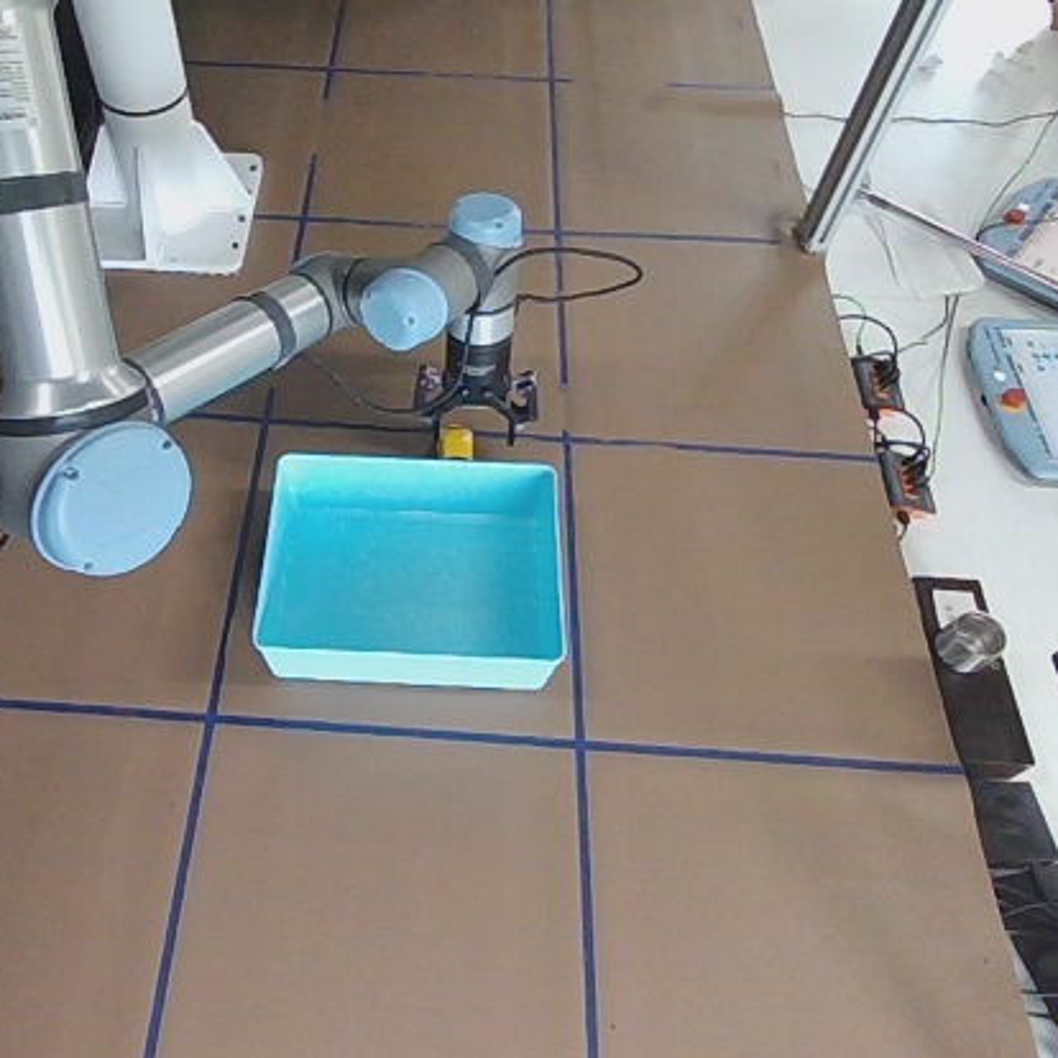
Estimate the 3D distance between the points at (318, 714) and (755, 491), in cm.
61.3
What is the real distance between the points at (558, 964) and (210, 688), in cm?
44.7
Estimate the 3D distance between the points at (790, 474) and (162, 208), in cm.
95.2
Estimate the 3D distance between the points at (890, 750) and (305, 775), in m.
0.621
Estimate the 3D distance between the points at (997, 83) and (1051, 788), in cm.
144.2
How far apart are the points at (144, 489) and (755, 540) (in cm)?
78.5
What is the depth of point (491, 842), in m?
0.952
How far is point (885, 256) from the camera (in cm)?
158.5
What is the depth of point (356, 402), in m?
1.274
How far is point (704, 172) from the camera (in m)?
1.552
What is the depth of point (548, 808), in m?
0.969
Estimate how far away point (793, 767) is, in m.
0.993
